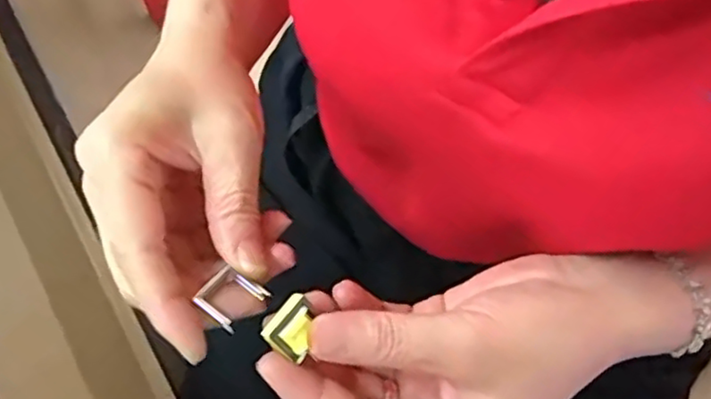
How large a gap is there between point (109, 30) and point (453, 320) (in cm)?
113.9

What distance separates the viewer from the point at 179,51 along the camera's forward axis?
0.27m

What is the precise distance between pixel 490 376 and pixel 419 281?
19.9 cm

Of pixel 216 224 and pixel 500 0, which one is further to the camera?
pixel 216 224

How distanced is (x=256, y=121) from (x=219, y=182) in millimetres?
32

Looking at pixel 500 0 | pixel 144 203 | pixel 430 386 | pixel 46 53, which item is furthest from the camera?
pixel 46 53

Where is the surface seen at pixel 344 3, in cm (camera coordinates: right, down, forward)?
(-0.4, -7.3, 23.9)

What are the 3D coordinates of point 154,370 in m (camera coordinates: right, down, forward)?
(-0.286, 0.244, 0.972)

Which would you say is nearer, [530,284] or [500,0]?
[500,0]

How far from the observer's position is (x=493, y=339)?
24.0 cm

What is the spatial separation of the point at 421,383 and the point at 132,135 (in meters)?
0.15

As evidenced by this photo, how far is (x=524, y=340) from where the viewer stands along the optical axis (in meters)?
0.24

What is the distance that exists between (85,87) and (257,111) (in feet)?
3.32

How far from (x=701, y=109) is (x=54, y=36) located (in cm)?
122.3

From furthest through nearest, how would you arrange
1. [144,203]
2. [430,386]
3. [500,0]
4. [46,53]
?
[46,53]
[430,386]
[144,203]
[500,0]

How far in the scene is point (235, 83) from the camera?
10.54 inches

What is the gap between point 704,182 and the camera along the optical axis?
0.21 metres

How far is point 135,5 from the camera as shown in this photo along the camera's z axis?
122.0 cm

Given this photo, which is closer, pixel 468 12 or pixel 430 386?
pixel 468 12

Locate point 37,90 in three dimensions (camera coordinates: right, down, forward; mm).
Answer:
(-493, -171, 1034)

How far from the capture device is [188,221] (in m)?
0.29

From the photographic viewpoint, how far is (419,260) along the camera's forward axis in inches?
17.59

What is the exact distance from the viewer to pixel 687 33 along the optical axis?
19.2cm
